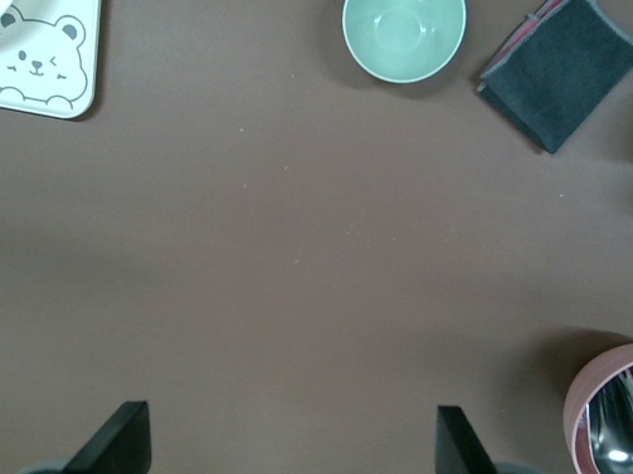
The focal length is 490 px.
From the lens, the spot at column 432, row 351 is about 594 millimeters away.
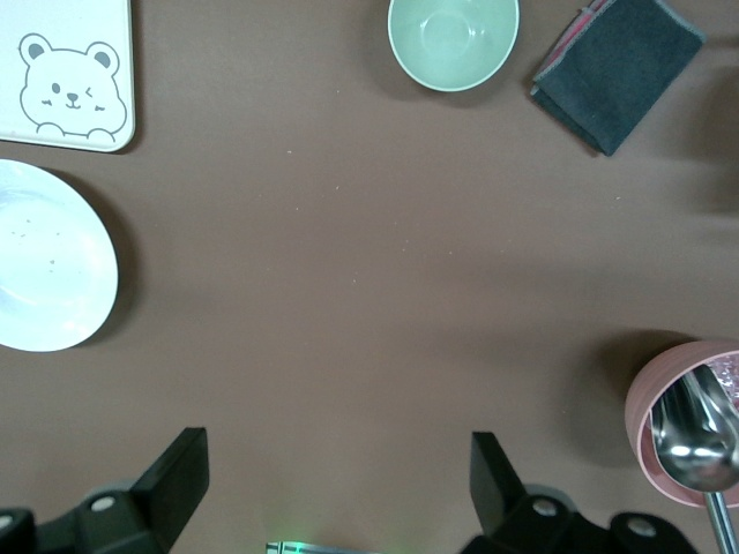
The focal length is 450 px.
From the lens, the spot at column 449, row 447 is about 596 millimeters away.
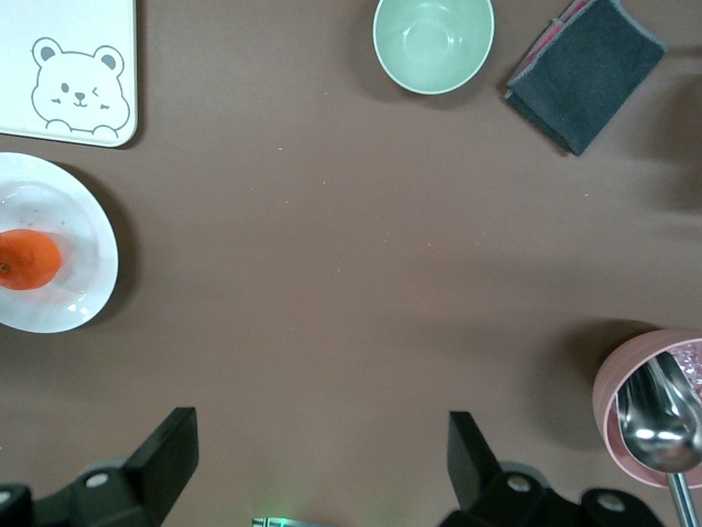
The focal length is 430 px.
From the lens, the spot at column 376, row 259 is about 539 millimeters away.
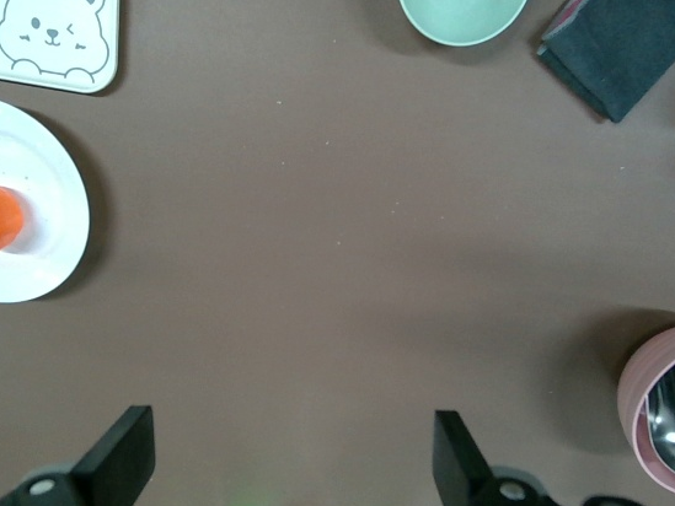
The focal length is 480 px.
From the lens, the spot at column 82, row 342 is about 579 millimeters away.
